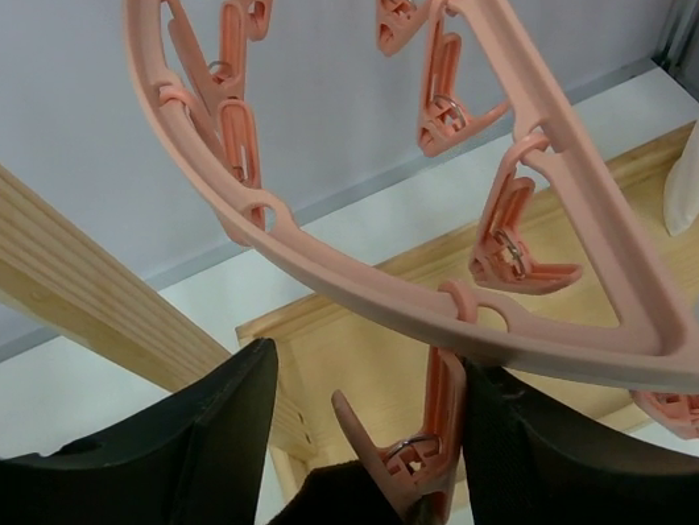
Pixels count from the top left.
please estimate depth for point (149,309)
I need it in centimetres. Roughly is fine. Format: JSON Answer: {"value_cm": 26}
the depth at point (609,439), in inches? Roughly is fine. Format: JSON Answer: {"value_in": 3}
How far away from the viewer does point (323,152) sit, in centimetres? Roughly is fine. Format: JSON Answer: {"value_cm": 59}
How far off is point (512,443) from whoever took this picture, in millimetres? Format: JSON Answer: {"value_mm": 84}
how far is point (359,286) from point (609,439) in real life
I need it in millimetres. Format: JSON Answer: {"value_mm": 60}
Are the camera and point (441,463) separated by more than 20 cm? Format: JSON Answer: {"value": false}
